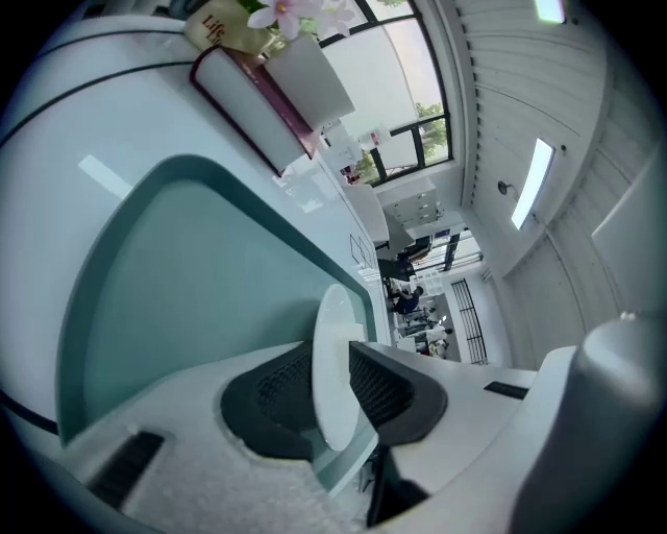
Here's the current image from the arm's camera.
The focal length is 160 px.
The surface at 297,323 has a depth from the camera of 13.5 cm.
From the viewpoint of this photo, the surface at 430,268 is 459.3 cm away.
By my estimate, the surface at 428,152 is 241.0 cm from the camera.
The distance between the camera and the surface at 189,267 comes out to 6.9 cm.
Along the camera's viewing axis, the surface at 305,184 is 23.5 cm out.
The photo places the surface at 402,232 at a depth of 304.4 cm.
